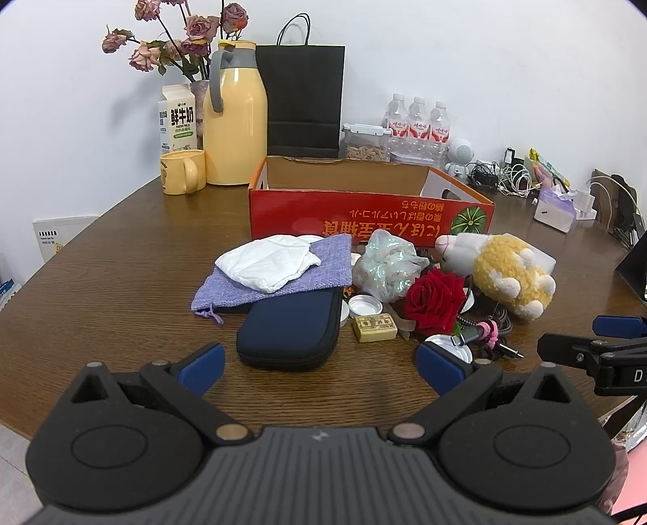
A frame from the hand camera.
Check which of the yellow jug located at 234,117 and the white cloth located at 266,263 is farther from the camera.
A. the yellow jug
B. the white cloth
A
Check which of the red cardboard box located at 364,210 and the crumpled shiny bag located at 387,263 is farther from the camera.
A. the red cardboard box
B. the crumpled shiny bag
A
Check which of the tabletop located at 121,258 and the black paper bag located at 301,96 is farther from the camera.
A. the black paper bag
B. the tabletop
A
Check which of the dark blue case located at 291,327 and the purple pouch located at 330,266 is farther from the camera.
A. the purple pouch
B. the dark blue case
A
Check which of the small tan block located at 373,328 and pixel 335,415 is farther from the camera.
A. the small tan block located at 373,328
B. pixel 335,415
A
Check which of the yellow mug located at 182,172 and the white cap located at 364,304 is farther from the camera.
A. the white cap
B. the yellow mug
B
